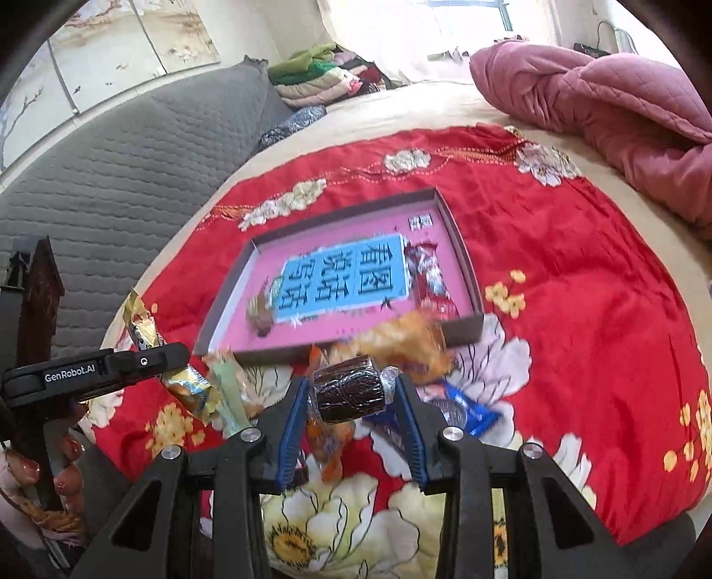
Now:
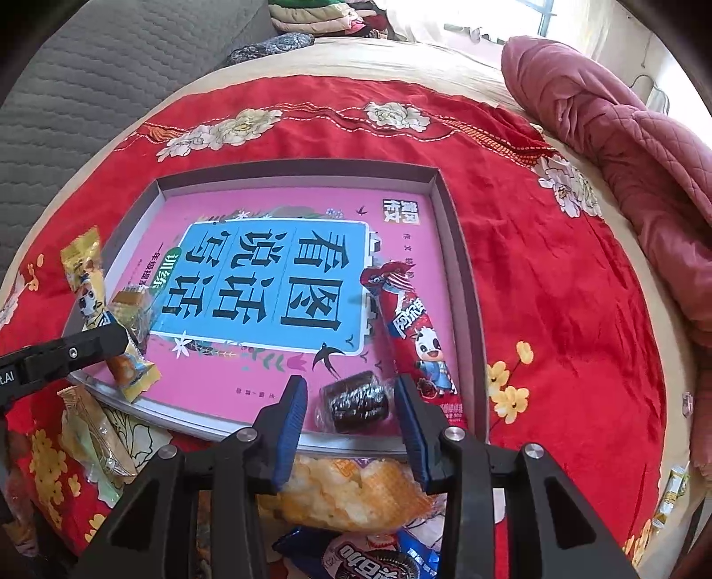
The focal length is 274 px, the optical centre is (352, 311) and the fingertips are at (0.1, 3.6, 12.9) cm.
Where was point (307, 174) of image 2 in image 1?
[355, 216]
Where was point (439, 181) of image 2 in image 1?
[438, 195]
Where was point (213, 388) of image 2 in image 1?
[321, 335]
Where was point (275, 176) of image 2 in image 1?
[333, 222]
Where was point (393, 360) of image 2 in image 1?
[426, 297]
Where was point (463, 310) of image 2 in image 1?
[464, 263]
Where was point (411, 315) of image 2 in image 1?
[435, 272]
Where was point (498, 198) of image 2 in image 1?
[483, 192]
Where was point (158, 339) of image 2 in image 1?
[278, 322]
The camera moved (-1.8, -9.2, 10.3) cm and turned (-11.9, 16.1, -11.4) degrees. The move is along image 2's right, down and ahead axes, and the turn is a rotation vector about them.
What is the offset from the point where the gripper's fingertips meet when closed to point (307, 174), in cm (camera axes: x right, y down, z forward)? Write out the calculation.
Match in image 1: (355, 216)
Lens distortion: too large to triangulate
Estimated depth ~ 23.1 cm
Right of the camera ~ -4.2 cm
Down from the camera ~ -12.8 cm
Offset = (right, down, depth) - fingertips = (-4.2, -12.8, 23.1) - (0.1, 3.6, 12.9) = (-4.3, -16.4, 10.2) cm
Would closing now pinch that exact spot? no
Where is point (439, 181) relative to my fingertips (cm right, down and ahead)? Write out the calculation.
Match in image 1: (438, 195)
Lens distortion: too large to triangulate
Estimated depth ~ 21.2 cm
Right of the camera ~ 7.6 cm
Down from the camera ~ -11.4 cm
Offset = (right, down, depth) - fingertips = (7.6, -11.4, 21.2) - (0.1, 3.6, 12.9) = (7.5, -15.0, 8.3) cm
Would closing now pinch that exact spot? no
